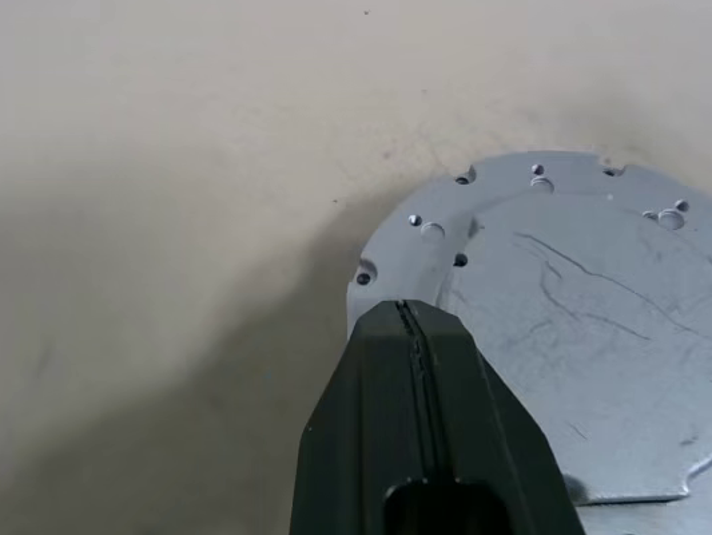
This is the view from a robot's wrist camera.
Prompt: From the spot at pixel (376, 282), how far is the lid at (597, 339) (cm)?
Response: 4.3 centimetres.

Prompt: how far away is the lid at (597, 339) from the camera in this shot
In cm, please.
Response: 9.6 centimetres.

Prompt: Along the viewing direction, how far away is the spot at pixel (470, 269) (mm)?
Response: 104 millimetres.

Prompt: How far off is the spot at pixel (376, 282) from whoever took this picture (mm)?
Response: 108 millimetres.

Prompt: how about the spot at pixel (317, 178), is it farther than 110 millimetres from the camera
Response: Yep.

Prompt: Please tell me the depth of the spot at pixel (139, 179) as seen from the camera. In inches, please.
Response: 5.3 inches.

